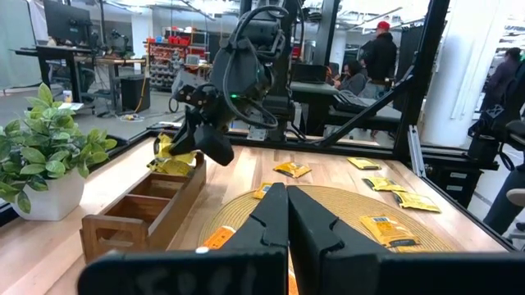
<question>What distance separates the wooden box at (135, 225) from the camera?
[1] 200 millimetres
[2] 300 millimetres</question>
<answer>[2]</answer>
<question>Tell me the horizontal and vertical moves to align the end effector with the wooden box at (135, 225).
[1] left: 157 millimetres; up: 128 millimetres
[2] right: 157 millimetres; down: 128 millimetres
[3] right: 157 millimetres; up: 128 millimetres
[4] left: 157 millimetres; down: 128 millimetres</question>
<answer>[4]</answer>
